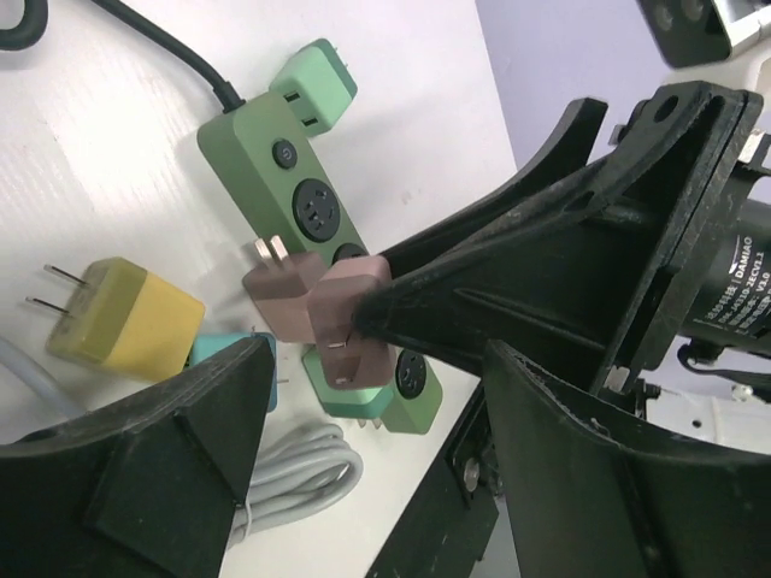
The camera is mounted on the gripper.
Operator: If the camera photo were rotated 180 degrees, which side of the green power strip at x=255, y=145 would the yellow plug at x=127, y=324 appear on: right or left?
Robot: Right
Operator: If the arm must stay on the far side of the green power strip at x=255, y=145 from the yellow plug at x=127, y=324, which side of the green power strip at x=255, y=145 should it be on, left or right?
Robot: Right
